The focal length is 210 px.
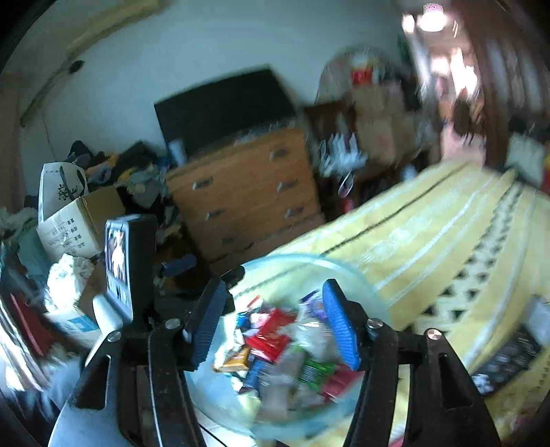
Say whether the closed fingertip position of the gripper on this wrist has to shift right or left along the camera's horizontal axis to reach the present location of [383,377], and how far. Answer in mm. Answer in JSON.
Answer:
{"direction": "right", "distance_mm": 35}

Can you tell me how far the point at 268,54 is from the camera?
3.653 ft

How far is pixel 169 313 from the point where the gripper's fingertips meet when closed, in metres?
0.08

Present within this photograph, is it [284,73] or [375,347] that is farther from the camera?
[284,73]

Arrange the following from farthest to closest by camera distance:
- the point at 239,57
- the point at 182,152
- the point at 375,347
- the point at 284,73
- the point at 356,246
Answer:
the point at 284,73 → the point at 239,57 → the point at 182,152 → the point at 356,246 → the point at 375,347

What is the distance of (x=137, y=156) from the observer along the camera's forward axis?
96.8cm

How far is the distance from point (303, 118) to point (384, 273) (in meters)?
1.25

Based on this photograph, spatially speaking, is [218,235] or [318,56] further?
[318,56]

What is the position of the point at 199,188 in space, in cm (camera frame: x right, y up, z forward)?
(-36.9, 19.5, 97.1)

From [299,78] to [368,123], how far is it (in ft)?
1.99

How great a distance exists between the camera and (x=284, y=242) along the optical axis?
1268 mm

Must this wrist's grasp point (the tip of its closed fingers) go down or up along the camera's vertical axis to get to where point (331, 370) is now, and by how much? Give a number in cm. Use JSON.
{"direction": "down", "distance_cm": 14.8}

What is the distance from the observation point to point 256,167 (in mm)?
1034

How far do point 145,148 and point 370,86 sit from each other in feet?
5.09

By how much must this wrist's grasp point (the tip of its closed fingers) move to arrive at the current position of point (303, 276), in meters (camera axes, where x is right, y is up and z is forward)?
(0.066, -0.076, 0.358)

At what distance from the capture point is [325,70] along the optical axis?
49.98 inches

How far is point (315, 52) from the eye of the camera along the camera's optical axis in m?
1.20

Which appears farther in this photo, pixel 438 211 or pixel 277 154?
pixel 277 154

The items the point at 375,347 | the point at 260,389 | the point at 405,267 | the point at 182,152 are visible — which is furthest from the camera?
the point at 182,152

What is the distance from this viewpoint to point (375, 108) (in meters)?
1.21

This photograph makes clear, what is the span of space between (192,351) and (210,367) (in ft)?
1.09

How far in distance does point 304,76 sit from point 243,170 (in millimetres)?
956

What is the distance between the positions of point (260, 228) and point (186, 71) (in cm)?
114.1

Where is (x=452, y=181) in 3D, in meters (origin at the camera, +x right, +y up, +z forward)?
(0.778, 0.208, 0.657)

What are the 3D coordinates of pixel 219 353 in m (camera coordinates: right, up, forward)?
(-0.101, -0.230, 0.329)

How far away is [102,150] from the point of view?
3.096 feet

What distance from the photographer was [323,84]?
1.31 m
